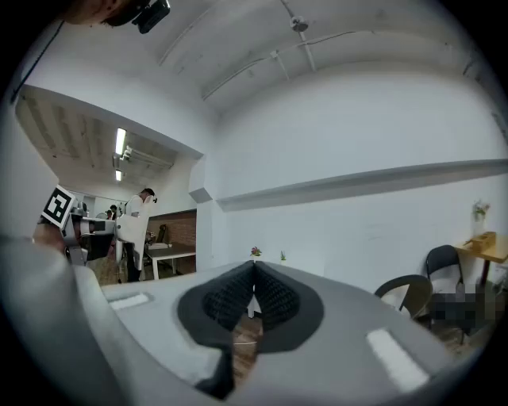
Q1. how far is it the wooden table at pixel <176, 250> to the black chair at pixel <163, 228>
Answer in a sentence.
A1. I get 159.5 cm.

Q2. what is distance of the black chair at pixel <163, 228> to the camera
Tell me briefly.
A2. Estimated at 268.9 cm.

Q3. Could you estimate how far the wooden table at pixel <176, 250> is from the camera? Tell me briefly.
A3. Somewhere near 163.6 cm.

